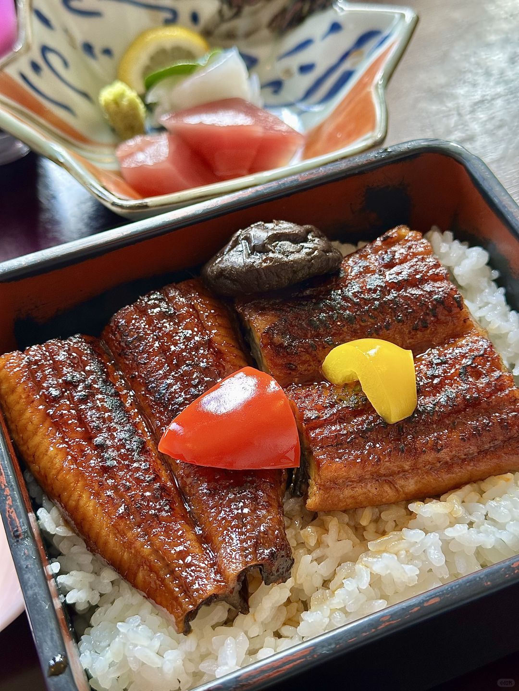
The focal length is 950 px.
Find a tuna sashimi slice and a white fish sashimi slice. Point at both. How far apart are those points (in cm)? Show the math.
Tuna sashimi slice: at (235, 137), depth: about 37.9 cm
White fish sashimi slice: at (205, 86), depth: about 40.3 cm
Gap across the image: about 3.0 cm
Depth gap = 40.3 - 37.9 = 2.4 cm
Straight-line distance = sqrt(gap across the image^2 + depth gap^2) = sqrt(3.0^2 + 2.4^2) = 3.8 cm
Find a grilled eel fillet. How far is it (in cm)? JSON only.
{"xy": [166, 385], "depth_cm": 27.8}
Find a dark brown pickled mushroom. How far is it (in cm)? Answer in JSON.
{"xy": [270, 257], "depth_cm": 28.2}
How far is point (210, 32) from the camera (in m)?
0.45
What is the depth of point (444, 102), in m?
0.42
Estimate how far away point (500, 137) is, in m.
0.39
